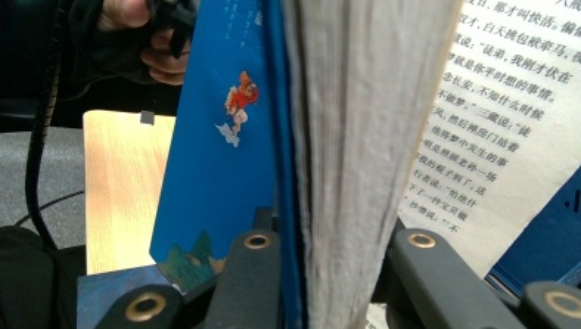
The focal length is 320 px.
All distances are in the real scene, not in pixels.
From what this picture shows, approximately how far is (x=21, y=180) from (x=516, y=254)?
1.450m

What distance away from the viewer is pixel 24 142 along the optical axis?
130.5 centimetres

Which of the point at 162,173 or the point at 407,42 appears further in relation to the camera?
the point at 162,173

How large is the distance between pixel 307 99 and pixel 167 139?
1.575ft

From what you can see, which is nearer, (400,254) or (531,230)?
(400,254)

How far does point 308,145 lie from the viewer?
0.163ft

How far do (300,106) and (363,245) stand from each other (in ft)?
0.097

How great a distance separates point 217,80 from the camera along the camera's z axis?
16.4cm

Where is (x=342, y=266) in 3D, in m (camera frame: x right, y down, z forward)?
(0.010, 0.019, 0.060)

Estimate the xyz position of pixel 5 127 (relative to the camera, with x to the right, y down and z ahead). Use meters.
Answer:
(-0.337, -0.044, 0.381)

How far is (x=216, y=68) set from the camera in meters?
0.163

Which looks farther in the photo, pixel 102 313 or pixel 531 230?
pixel 531 230

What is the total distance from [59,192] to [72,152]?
0.270 metres

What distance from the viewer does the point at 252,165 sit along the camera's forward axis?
0.159m

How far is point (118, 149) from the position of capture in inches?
16.78

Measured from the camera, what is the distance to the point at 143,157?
1.411ft

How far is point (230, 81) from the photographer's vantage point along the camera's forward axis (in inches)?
6.26
